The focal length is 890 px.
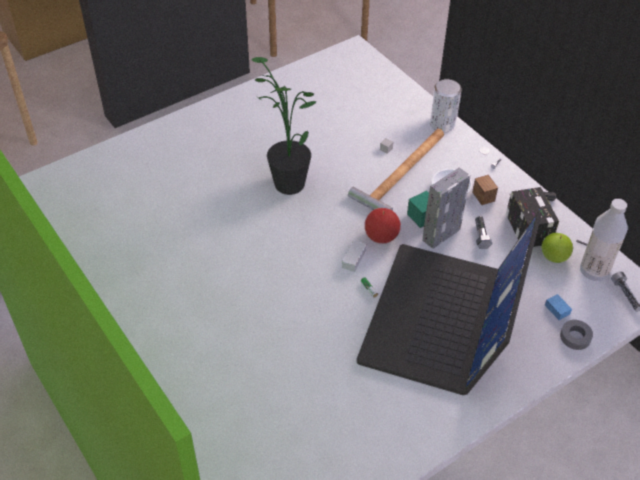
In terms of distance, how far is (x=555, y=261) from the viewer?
1.94 metres

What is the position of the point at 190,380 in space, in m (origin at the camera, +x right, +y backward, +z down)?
(-0.255, -1.756, 0.277)

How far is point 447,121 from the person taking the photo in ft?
7.27

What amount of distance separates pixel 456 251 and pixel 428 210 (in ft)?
0.42

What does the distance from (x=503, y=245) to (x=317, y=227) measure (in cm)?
42.0

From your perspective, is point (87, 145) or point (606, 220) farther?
point (87, 145)

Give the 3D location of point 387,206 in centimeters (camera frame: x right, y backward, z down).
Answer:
(15.4, -203.9, -7.7)

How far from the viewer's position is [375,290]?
6.214 feet

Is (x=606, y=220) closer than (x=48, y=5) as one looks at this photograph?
Yes

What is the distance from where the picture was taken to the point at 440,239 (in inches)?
78.17

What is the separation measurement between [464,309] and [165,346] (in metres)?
0.62

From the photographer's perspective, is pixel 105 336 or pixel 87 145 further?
pixel 87 145

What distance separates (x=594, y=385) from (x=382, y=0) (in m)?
2.01

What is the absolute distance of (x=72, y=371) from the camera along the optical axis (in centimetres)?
165.0

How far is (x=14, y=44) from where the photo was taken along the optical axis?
11.724ft

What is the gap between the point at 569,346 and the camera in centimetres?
181.4

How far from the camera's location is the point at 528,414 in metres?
2.50
